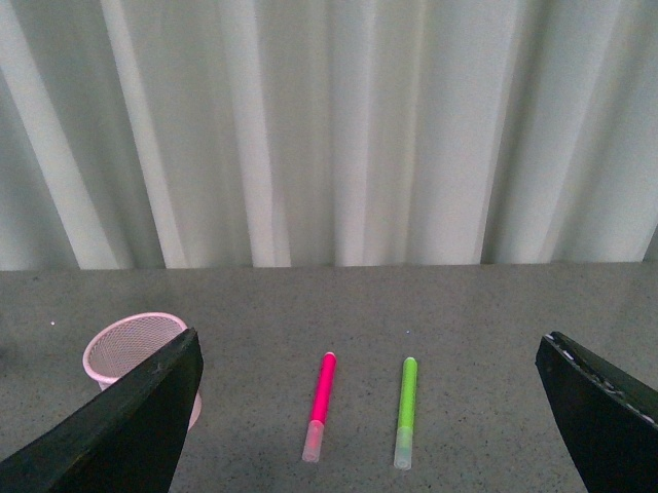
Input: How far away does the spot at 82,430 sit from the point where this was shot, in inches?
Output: Roughly 2.6 in.
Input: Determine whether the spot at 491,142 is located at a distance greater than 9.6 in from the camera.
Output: yep
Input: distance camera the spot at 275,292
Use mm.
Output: Approximately 616 mm.
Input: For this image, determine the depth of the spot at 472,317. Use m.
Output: Maybe 0.557 m.
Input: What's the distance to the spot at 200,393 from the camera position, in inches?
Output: Its depth is about 17.8 in.
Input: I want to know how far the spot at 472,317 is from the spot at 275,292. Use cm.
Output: About 28.4 cm, straight-line.
